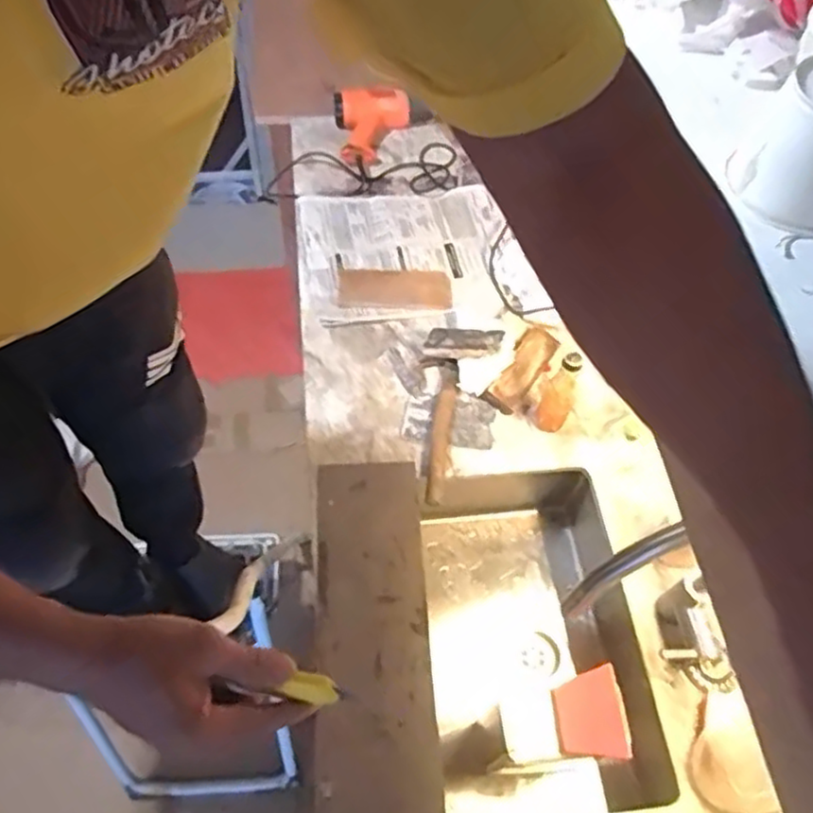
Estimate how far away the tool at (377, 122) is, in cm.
152.3
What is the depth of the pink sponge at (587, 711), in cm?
91.4
